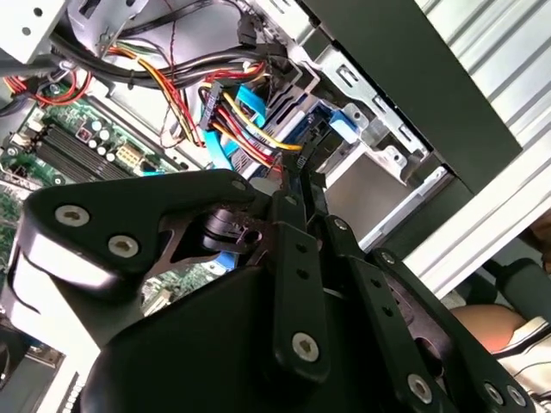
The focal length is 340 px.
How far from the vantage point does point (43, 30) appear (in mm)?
153

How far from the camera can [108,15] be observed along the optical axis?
0.798 feet

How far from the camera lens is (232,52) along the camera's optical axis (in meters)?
0.25

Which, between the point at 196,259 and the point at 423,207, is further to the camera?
the point at 423,207

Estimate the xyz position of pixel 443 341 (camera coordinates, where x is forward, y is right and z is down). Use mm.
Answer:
(95, 48, 39)

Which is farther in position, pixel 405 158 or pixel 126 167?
pixel 126 167

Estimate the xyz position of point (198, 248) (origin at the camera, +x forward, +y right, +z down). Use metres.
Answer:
(0.110, -0.024, 0.014)

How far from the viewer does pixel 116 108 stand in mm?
320

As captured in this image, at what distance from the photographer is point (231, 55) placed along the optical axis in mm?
254

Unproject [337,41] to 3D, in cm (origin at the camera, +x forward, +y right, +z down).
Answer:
(16.2, 3.0, -7.8)

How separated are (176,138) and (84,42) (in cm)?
10.5

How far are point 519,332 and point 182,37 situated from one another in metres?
0.72

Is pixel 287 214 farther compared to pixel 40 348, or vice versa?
pixel 40 348

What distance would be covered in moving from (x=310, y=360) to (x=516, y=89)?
42.7 centimetres

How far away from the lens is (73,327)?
65mm

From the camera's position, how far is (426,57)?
0.17 meters

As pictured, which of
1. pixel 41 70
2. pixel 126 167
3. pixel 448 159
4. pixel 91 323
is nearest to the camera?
pixel 91 323

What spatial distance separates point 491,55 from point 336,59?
0.28m

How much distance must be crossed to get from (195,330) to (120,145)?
0.30 metres

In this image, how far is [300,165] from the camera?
0.16 m

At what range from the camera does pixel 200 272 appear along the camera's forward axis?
1.293 feet

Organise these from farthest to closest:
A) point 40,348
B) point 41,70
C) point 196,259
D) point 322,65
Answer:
point 40,348
point 41,70
point 322,65
point 196,259

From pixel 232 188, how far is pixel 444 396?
0.253ft
